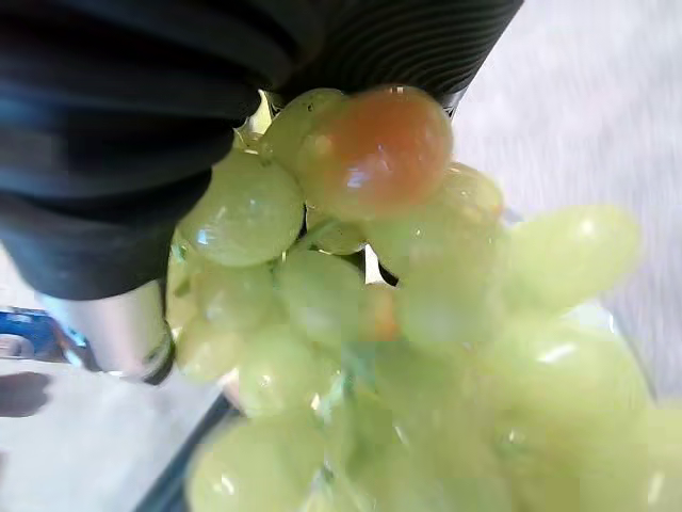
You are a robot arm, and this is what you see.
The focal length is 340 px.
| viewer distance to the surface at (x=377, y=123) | 0.063 meters |
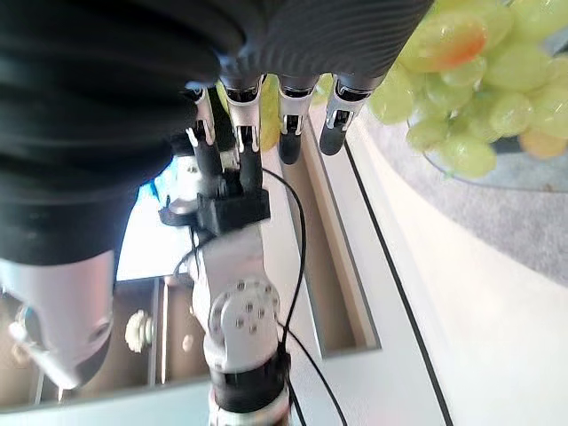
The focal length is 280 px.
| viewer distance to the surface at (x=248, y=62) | 0.079 meters |
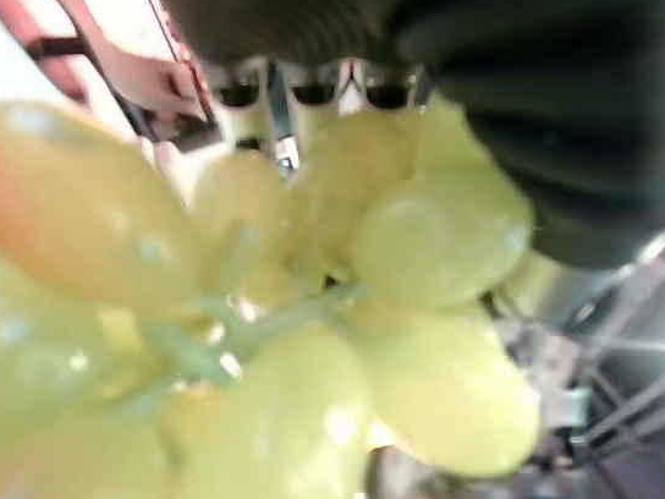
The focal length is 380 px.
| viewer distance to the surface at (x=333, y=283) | 0.085 meters |
